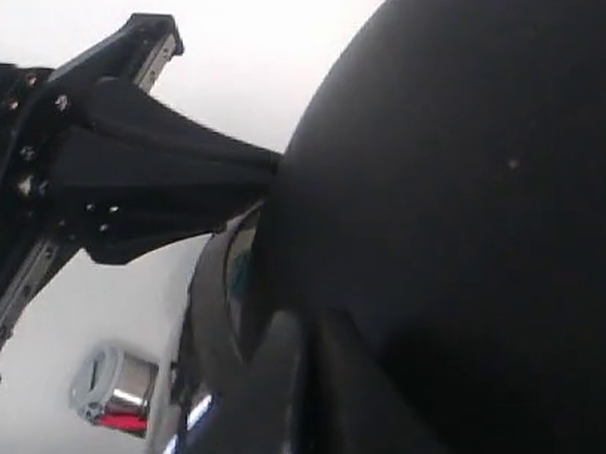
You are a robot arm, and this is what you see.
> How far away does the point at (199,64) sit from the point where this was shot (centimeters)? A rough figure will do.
About 87 cm.
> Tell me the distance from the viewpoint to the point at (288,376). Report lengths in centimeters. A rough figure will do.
Around 9 cm.
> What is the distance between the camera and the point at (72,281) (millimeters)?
1095 mm or so.
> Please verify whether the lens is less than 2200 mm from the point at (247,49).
yep
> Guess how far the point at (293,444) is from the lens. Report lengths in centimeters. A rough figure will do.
It's about 8 cm away.
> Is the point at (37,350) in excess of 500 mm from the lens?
yep
